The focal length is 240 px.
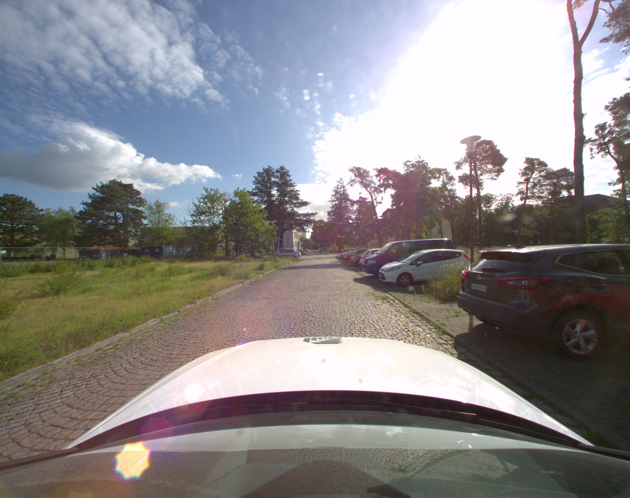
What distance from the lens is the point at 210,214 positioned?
32.0 metres

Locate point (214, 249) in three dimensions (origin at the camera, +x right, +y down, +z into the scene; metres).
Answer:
(-13.92, 0.21, 31.15)

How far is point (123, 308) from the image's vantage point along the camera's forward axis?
5.94 meters

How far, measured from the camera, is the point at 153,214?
55977mm

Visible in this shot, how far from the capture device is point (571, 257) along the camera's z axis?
11.4 feet

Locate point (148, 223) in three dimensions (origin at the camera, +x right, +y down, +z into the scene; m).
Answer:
(-42.78, -6.02, 59.15)

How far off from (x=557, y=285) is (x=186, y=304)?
786 cm

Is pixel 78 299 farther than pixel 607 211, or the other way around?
pixel 607 211

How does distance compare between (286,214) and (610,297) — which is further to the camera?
(286,214)

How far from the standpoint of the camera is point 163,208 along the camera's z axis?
57790 millimetres

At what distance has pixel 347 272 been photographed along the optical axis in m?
15.1

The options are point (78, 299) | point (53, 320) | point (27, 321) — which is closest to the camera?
point (53, 320)

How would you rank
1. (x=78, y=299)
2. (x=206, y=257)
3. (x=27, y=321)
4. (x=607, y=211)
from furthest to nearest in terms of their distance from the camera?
(x=607, y=211) → (x=206, y=257) → (x=78, y=299) → (x=27, y=321)

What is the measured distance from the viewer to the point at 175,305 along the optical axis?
6.32 meters

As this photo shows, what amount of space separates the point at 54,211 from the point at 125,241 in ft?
86.7

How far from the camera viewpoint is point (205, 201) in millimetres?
33423

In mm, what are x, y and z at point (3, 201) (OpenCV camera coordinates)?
(-79275, -11289, 59205)

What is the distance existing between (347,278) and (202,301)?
23.5 ft

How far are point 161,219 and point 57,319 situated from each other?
2538 inches

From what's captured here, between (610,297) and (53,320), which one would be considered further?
(53,320)

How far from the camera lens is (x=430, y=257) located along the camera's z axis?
11.1 meters

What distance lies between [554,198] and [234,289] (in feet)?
234

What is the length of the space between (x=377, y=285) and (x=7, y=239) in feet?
320
